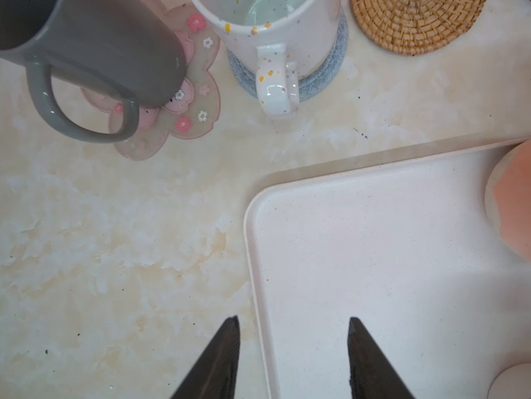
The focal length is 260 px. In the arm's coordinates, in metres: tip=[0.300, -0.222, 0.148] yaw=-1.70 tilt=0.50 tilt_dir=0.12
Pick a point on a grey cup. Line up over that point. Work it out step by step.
Grey cup: pixel (26, 6)
Where the gripper would land: (313, 247)
Gap right in the picture ≈ -0.192 m
Gap up in the picture ≈ 0.166 m
Picture right, in the arm's axes = (cos(yaw), sin(yaw)) = (cos(-1.70), sin(-1.70)) = (-0.129, -0.992)
Picture up, in the arm's axes = (-sin(yaw), cos(yaw)) = (0.992, -0.129)
Move = gap right · picture right + gap up · picture up = -0.192 · (-0.129, -0.992) + 0.166 · (0.992, -0.129) = (0.189, 0.169) m
Target = tip + move = (0.300, -0.222) + (0.189, 0.169) = (0.489, -0.053) m
Distance to move = √(0.189² + 0.169²) = 0.254 m
Lined up already (within 0.02 m)? 0.254 ≥ 0.02, so no
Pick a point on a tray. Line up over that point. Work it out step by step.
Tray: pixel (375, 243)
Where the gripper would land: (313, 247)
Gap right in the picture ≈ 0.052 m
Gap up in the picture ≈ 0.005 m
Picture right, in the arm's axes = (cos(yaw), sin(yaw)) = (cos(-1.70), sin(-1.70)) = (-0.129, -0.992)
Picture up, in the arm's axes = (-sin(yaw), cos(yaw)) = (0.992, -0.129)
Move = gap right · picture right + gap up · picture up = 0.052 · (-0.129, -0.992) + 0.005 · (0.992, -0.129) = (-0.002, -0.052) m
Target = tip + move = (0.300, -0.222) + (-0.002, -0.052) = (0.298, -0.274) m
Distance to move = √((-0.002)² + (-0.052)²) = 0.052 m
Lined up already (within 0.02 m)? 0.052 ≥ 0.02, so no
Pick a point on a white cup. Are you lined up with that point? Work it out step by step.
White cup: pixel (268, 3)
Where the gripper would land: (313, 247)
Gap right in the picture ≈ -0.039 m
Gap up in the picture ≈ 0.203 m
Picture right, in the arm's axes = (cos(yaw), sin(yaw)) = (cos(-1.70), sin(-1.70)) = (-0.129, -0.992)
Picture up, in the arm's axes = (-sin(yaw), cos(yaw)) = (0.992, -0.129)
Move = gap right · picture right + gap up · picture up = -0.039 · (-0.129, -0.992) + 0.203 · (0.992, -0.129) = (0.206, 0.013) m
Target = tip + move = (0.300, -0.222) + (0.206, 0.013) = (0.506, -0.209) m
Distance to move = √(0.206² + 0.013²) = 0.206 m
Lined up (within 0.02 m)? 0.206 ≥ 0.02, so no
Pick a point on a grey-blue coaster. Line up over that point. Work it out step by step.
Grey-blue coaster: pixel (314, 83)
Where the gripper would land: (313, 247)
Gap right in the picture ≈ 0.001 m
Gap up in the picture ≈ 0.133 m
Picture right, in the arm's axes = (cos(yaw), sin(yaw)) = (cos(-1.70), sin(-1.70)) = (-0.129, -0.992)
Picture up, in the arm's axes = (-sin(yaw), cos(yaw)) = (0.992, -0.129)
Move = gap right · picture right + gap up · picture up = 0.001 · (-0.129, -0.992) + 0.133 · (0.992, -0.129) = (0.132, -0.018) m
Target = tip + move = (0.300, -0.222) + (0.132, -0.018) = (0.432, -0.240) m
Distance to move = √(0.132² + (-0.018)²) = 0.133 m
Lined up already (within 0.02 m)? 0.133 ≥ 0.02, so no
